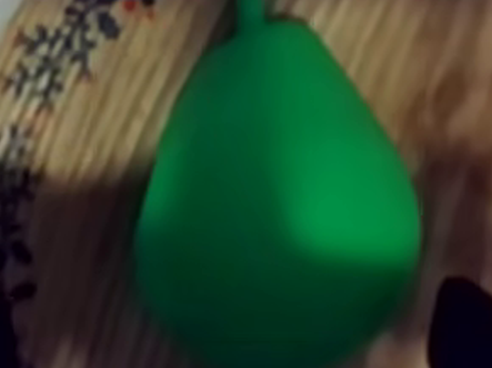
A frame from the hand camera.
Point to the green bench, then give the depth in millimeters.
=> There isn't a green bench in this view.
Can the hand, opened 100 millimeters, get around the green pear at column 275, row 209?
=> Yes.
